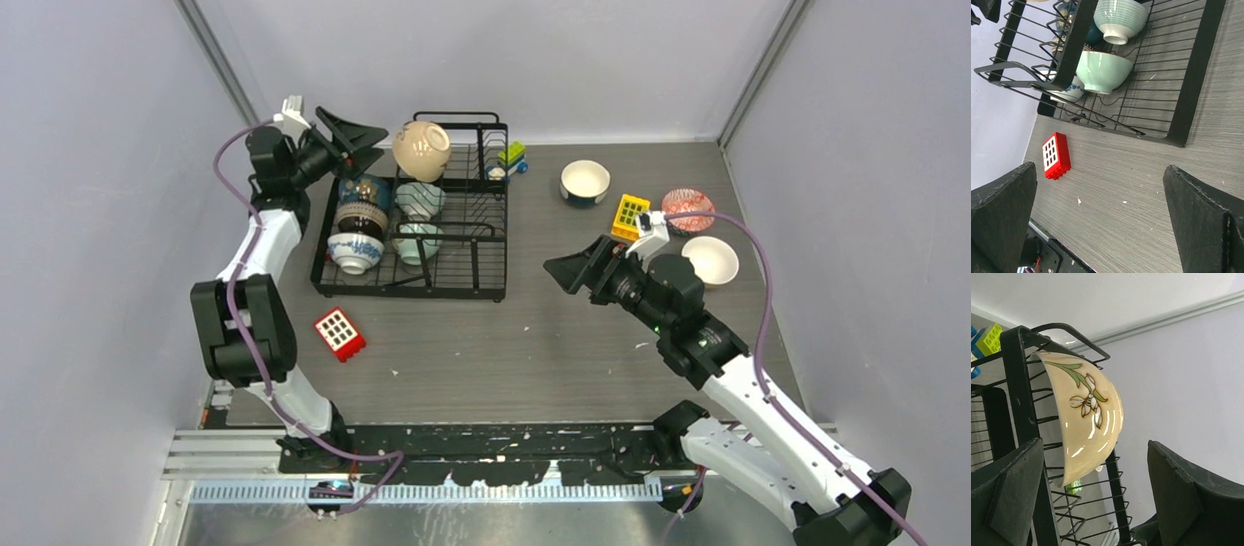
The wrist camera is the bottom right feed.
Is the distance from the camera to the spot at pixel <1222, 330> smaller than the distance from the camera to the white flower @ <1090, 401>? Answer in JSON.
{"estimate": false}

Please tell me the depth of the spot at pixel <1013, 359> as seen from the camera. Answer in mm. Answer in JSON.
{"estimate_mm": 181}

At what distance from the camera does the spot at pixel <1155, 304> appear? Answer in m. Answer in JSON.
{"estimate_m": 0.760}

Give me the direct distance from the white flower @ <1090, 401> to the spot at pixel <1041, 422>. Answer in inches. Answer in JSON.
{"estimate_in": 1.6}

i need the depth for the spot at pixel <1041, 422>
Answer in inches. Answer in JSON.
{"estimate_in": 7.1}

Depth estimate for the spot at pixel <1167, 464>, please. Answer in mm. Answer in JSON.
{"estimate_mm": 101}

